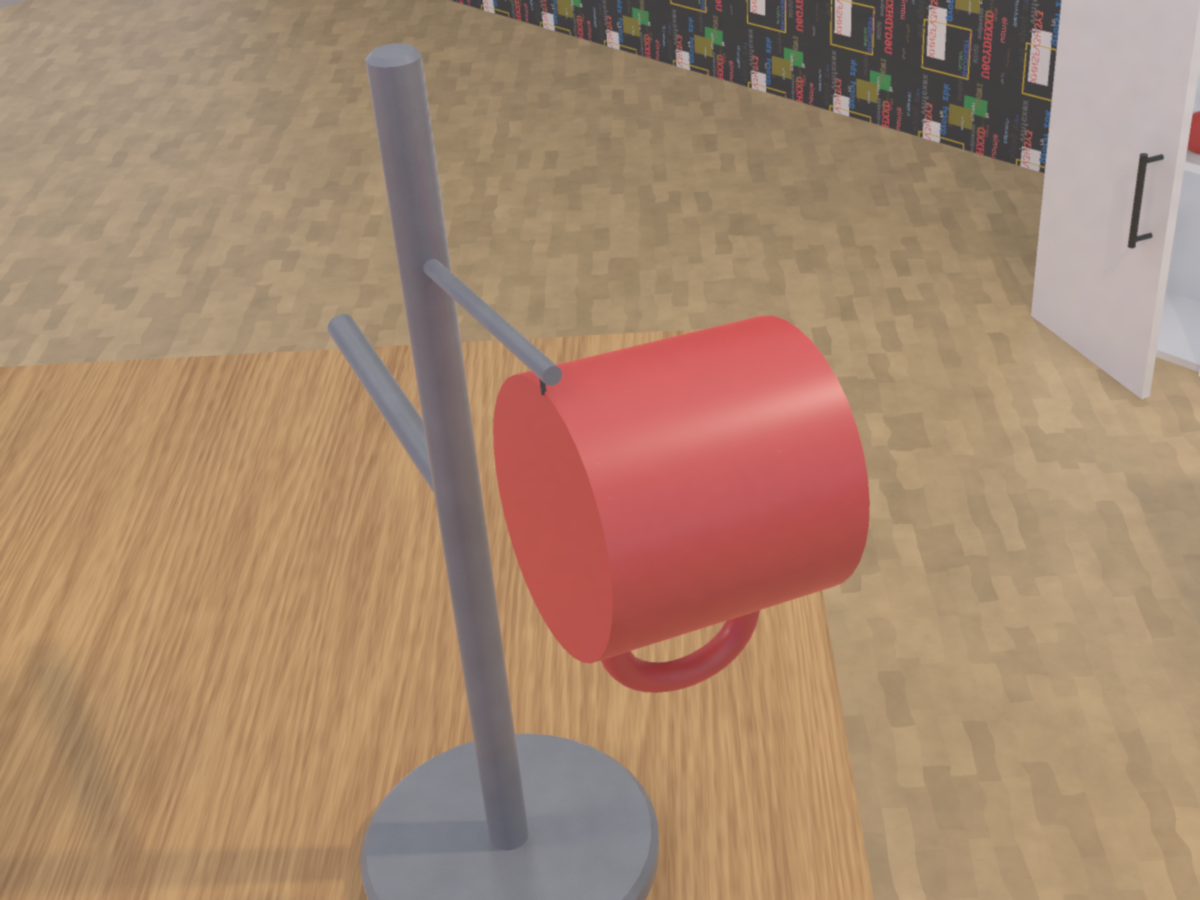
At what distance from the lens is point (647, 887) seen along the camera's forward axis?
2.071ft

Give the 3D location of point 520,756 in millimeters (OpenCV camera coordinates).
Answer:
(-35, 136, 689)

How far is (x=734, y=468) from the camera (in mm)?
425

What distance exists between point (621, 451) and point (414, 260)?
0.12 meters

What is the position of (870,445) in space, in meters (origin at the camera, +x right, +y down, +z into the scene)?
(0.384, -0.006, 2.200)

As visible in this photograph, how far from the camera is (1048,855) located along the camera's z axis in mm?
1571

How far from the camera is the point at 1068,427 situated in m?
2.20

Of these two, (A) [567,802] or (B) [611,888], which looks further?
(A) [567,802]

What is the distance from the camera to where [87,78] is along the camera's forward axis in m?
3.71

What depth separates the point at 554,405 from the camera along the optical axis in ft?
1.38

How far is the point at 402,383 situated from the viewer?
991mm

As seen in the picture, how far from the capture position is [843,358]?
2402 mm

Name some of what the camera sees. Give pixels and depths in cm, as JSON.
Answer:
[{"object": "mug", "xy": [680, 493], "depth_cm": 41.8}]

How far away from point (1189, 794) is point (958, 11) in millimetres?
1729

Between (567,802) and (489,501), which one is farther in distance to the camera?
(489,501)

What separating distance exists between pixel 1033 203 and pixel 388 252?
1.17 m

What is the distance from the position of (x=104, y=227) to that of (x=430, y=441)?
2657mm

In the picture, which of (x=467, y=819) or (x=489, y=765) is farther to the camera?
(x=467, y=819)
